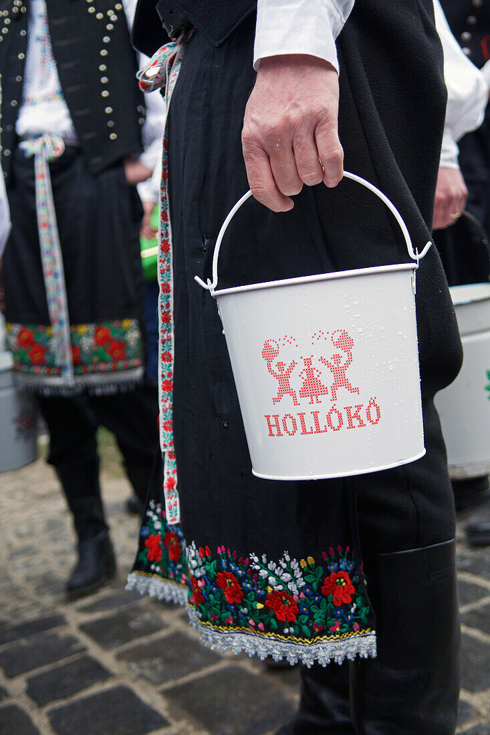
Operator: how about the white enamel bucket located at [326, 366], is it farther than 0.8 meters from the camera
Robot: yes
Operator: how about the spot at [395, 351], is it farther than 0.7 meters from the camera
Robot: yes
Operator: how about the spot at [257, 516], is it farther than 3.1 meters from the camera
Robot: no
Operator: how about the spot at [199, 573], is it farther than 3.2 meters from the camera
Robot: no
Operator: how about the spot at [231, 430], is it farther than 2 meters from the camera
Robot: no
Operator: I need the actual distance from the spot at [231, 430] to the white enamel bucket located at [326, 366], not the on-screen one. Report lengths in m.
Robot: approx. 0.174 meters
